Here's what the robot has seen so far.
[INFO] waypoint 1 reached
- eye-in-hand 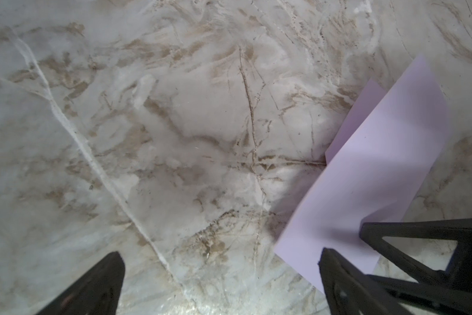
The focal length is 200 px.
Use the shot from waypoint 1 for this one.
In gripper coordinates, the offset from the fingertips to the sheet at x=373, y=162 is 13.4 cm right, 0.0 cm up and 8.9 cm forward.
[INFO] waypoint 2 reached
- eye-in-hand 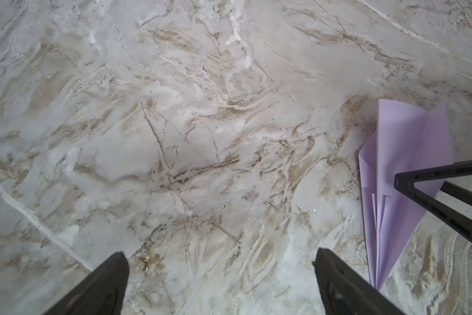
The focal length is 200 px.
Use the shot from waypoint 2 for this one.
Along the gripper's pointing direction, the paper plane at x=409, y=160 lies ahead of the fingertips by 13.3 cm.
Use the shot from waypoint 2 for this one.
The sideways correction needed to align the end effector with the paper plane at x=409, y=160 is 21.5 cm right.
